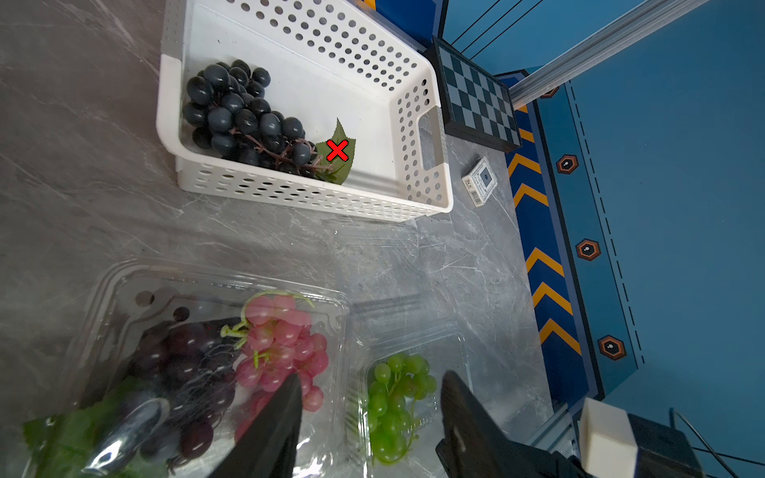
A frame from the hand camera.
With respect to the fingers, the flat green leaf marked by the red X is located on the left.
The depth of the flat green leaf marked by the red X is 29.1 cm.
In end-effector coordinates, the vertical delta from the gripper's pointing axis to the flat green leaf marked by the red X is 3.3 cm up.
